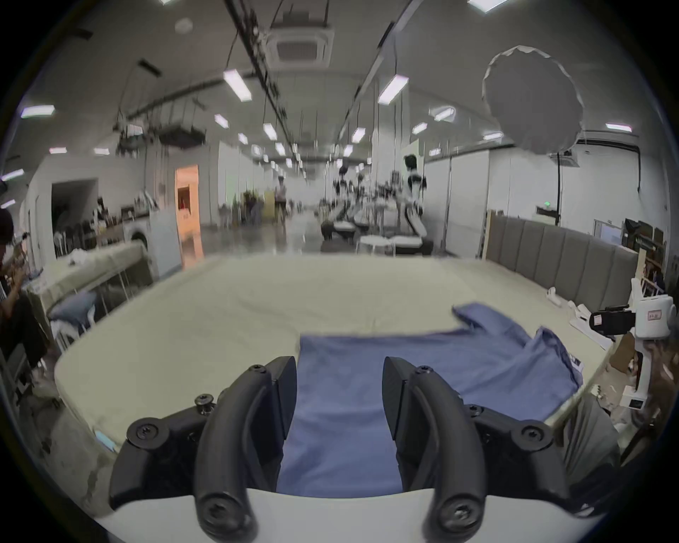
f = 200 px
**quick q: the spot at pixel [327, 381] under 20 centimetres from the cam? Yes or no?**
No.

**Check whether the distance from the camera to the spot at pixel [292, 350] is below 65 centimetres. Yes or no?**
Yes.

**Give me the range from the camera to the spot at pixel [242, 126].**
Somewhere near 642.3 centimetres.

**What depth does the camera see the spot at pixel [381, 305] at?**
Approximately 59.7 centimetres.

